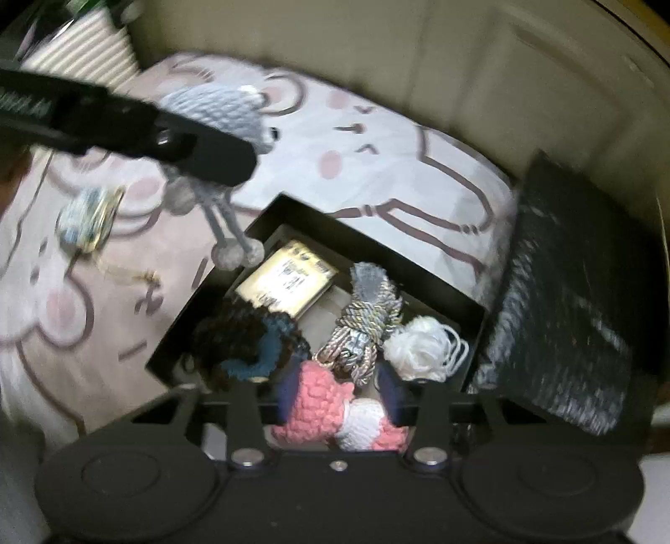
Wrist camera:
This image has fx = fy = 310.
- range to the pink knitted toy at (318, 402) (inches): 7.7
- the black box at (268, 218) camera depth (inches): 9.9
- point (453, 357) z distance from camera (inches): 8.9
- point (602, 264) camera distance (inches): 9.4
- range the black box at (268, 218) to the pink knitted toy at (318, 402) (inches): 6.0
